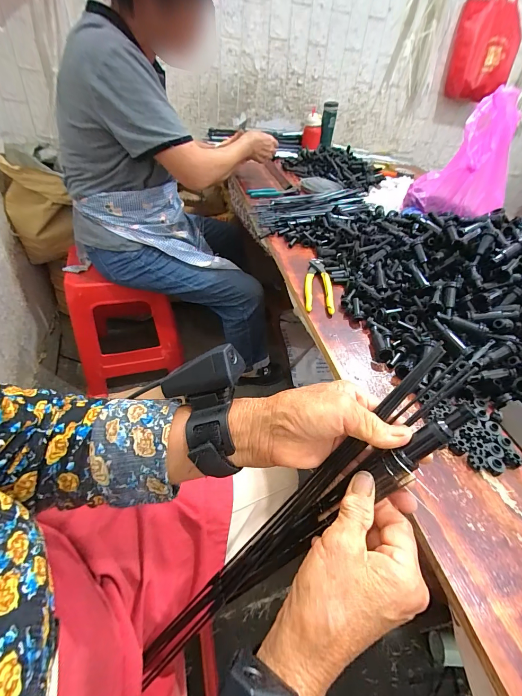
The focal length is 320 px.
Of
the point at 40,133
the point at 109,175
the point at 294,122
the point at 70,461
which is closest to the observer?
the point at 70,461

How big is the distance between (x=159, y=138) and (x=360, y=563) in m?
0.850

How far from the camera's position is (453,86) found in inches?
54.59

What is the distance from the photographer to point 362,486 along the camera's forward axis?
0.242 metres

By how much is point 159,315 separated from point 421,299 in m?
0.845

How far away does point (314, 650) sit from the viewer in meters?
0.179

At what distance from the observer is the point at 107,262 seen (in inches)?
36.84

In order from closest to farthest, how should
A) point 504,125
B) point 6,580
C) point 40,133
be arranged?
point 6,580
point 504,125
point 40,133

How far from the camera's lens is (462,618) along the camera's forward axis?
0.253 meters

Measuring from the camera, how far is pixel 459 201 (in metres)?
0.736

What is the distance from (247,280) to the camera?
1023 mm

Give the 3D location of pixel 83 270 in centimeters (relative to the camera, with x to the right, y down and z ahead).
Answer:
(-54.6, -24.3, 104.0)

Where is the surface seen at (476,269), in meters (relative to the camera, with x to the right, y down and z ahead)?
(0.356, -0.129, 0.497)

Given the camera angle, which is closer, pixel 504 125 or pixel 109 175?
pixel 504 125

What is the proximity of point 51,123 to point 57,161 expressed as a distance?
0.460 feet

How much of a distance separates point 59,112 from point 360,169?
0.867 meters

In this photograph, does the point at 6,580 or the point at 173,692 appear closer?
the point at 6,580

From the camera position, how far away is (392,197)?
101.7cm

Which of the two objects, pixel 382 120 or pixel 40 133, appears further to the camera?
pixel 382 120

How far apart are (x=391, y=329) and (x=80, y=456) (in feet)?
1.414

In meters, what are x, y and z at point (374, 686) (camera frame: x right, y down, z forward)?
(0.266, 0.779, 0.729)

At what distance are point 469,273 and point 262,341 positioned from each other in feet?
2.343

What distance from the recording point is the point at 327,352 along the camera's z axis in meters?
0.467
